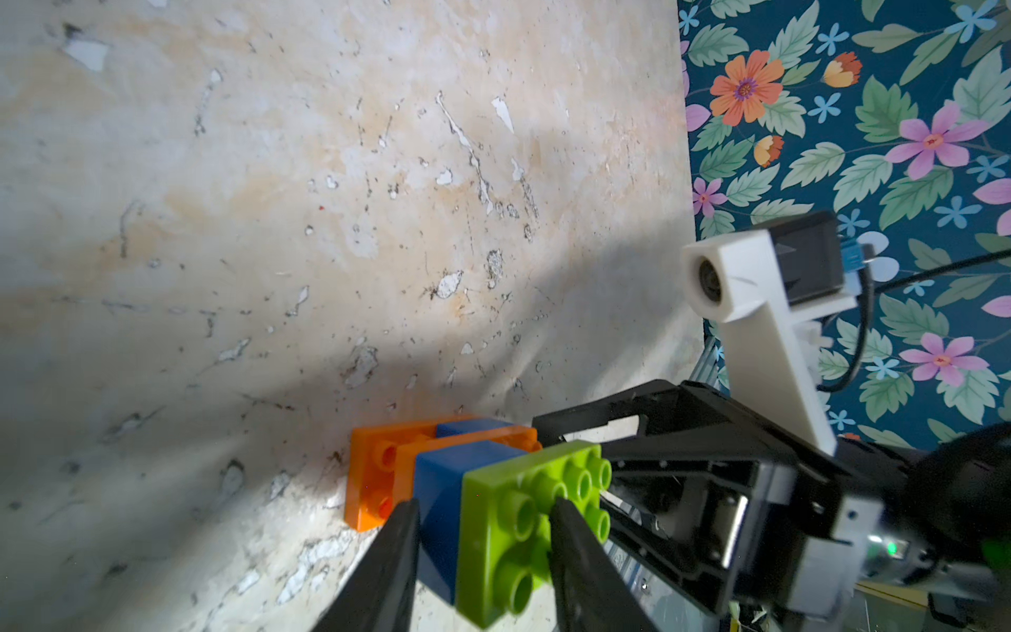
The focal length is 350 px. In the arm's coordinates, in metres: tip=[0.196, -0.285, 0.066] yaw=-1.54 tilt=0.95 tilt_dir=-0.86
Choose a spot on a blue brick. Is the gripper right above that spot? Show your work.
Blue brick: pixel (444, 488)
Where the gripper would land: (487, 517)
Gap right in the image ≈ -0.015 m
Gap up in the image ≈ 0.010 m
Image right, in the arm's axes = (cos(yaw), sin(yaw)) = (cos(-1.54), sin(-1.54)) = (0.031, -1.000)
Image up, in the arm's axes = (-sin(yaw), cos(yaw)) = (1.000, 0.031)
Move = gap right × image right + gap up × image up = -0.015 × (0.031, -1.000) + 0.010 × (1.000, 0.031) = (0.010, 0.015) m
Target = tip + move = (0.196, -0.285) + (0.010, 0.015) = (0.206, -0.270) m
Length of the move = √(0.010² + 0.015²) = 0.018 m
Lined up (within 0.02 m)? 0.018 < 0.02, so yes
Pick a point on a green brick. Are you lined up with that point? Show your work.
Green brick: pixel (511, 490)
Where the gripper would land: (487, 517)
Gap right in the image ≈ -0.007 m, ignoring height (the point only appears right of the landing spot because of the viewpoint)
Gap up in the image ≈ 0.012 m
Image right, in the arm's axes = (cos(yaw), sin(yaw)) = (cos(-1.54), sin(-1.54)) = (0.031, -1.000)
Image up, in the arm's axes = (-sin(yaw), cos(yaw)) = (1.000, 0.031)
Move = gap right × image right + gap up × image up = -0.007 × (0.031, -1.000) + 0.012 × (1.000, 0.031) = (0.012, 0.007) m
Target = tip + move = (0.196, -0.285) + (0.012, 0.007) = (0.208, -0.278) m
Length of the move = √(0.012² + 0.007²) = 0.014 m
Lined up (within 0.02 m)? 0.014 < 0.02, so yes
